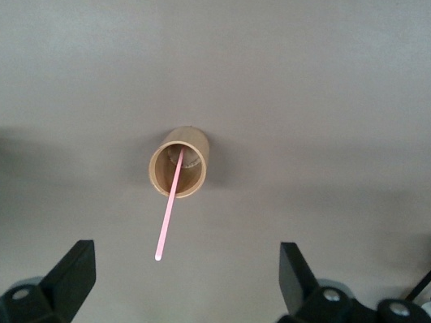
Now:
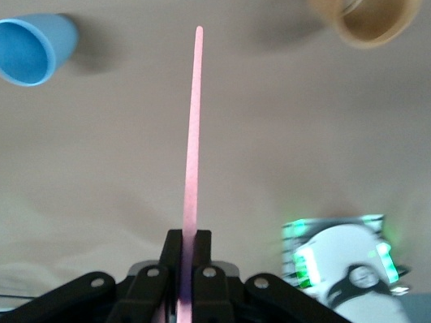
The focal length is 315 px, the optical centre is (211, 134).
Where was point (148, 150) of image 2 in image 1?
[28, 255]
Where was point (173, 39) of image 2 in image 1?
[61, 165]
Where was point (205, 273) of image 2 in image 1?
on the gripper
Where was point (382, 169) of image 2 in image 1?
[238, 303]
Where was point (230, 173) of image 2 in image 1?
[100, 287]
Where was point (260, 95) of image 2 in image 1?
[128, 219]
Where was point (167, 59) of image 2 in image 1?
[55, 179]
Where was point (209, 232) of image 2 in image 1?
on the gripper
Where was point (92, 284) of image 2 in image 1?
on the gripper
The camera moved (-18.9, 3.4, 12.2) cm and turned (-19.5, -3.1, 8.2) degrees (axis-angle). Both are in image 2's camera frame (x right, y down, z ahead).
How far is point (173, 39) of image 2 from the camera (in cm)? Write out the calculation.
Same point in image 1: (61, 165)
Lens distortion: small
Corrected for the turn = (61, 165) rotated by (19.5, 3.1, -8.2) degrees = (78, 77)
Shift in x = 78 - 173 = -95 px
Pixels from centre = 78 - 211 = -133 px
Depth = (focal length × move right - pixels from centre × move ahead) / shift = (315 × (-18.9) - (-133) × 12.2) / (-95) = (-5953.5 - (-1622.6)) / (-95) = -4330.9 / (-95) = 45.6 cm
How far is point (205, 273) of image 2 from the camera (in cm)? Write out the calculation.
Same point in image 1: it moves with the camera, so can't triangulate
Depth ≈ 11.6 cm
